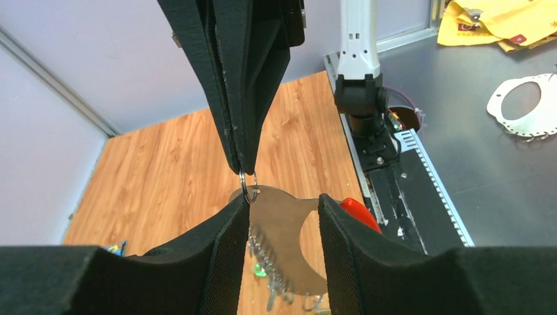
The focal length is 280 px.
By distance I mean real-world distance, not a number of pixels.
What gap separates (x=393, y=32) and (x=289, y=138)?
1.345ft

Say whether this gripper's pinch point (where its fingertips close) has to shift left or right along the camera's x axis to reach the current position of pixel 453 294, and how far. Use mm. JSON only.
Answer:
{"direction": "right", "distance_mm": 22}

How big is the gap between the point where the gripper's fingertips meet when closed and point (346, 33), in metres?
0.379

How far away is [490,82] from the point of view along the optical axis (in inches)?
22.37

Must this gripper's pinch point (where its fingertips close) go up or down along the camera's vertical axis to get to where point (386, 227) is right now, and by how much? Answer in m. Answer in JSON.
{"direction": "down", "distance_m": 0.091}

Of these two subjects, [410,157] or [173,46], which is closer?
[410,157]

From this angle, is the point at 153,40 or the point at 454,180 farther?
the point at 153,40

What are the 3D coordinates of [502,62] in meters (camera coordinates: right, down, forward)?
(0.460, -0.207, 0.589)

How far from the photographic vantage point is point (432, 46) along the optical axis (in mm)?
688

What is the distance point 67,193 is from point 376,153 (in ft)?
2.594

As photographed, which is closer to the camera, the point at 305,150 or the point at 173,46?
the point at 305,150

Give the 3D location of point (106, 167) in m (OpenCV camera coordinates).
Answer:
(-0.508, 0.021, 0.805)

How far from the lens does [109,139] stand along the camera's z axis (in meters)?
0.893

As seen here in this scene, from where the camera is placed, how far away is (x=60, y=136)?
2.520 feet

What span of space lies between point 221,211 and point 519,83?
0.667m

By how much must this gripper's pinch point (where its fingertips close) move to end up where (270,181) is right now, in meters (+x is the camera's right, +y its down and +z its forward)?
(-0.027, 0.025, 0.442)

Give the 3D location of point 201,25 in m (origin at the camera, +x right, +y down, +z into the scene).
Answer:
(-0.033, -0.053, 0.111)

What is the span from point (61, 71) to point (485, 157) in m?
1.024

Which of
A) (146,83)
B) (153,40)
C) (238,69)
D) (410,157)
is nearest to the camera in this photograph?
(238,69)

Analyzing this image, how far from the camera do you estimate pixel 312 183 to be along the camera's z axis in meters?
0.556

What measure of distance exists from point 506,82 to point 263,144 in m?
0.515

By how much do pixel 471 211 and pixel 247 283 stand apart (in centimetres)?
37.4

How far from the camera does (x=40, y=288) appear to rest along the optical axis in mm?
32

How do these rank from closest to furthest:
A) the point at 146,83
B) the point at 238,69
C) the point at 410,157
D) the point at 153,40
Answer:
the point at 238,69 < the point at 410,157 < the point at 153,40 < the point at 146,83

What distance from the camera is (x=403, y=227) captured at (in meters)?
0.452

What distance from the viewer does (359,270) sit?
0.218 feet

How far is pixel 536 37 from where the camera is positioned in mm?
572
